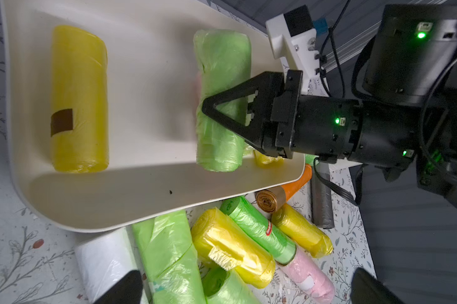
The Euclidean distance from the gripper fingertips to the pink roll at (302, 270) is 30 centimeters.
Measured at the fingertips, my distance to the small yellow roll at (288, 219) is 29 centimeters.
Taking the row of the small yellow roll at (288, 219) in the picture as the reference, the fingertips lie below it.
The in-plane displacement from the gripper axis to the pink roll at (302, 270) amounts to 10 centimeters right and 22 centimeters down.
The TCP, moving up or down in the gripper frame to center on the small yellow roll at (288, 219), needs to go 17 centimeters down.
